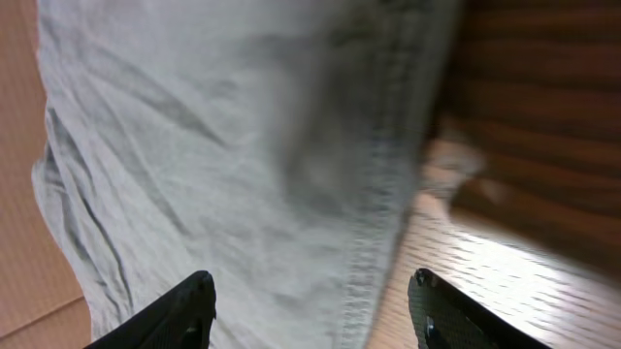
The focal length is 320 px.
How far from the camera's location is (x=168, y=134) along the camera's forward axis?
16.0 centimetres

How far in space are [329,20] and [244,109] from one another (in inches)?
1.93

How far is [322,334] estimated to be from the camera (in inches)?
6.19

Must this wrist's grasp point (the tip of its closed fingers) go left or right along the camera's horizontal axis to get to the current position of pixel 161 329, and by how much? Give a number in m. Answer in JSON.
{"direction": "left", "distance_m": 0.030}

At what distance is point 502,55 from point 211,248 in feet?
0.52

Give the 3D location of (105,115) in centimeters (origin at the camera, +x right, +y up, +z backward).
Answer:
(-12.3, 3.5, -18.5)

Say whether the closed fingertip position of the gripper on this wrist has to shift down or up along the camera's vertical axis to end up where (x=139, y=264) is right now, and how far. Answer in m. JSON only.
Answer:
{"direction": "down", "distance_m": 0.031}

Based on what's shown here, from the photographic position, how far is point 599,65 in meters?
0.08

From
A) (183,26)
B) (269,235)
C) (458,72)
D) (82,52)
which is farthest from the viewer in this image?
(82,52)

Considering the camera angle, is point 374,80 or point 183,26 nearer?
point 374,80

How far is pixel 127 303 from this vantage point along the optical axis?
0.27 m

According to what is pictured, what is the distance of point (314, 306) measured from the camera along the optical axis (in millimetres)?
152

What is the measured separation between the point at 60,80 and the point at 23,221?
0.781ft

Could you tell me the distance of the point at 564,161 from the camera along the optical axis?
0.09m

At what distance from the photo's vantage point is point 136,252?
0.742ft

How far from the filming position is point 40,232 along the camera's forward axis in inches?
14.17

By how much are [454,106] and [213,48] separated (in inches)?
3.62

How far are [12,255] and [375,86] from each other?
0.45 metres

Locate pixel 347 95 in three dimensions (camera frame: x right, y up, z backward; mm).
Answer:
(12, 28, -109)

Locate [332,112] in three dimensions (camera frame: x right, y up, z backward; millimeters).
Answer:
(7, 22, -113)

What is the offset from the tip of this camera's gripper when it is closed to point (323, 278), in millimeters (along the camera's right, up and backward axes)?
(6, -13, -48)

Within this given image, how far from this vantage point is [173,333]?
69 millimetres

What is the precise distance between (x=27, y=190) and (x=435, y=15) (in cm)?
42.6

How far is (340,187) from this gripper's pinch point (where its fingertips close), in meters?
0.04

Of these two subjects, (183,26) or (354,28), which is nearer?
(354,28)

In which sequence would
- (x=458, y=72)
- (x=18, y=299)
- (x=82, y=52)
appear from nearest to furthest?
(x=458, y=72) < (x=82, y=52) < (x=18, y=299)
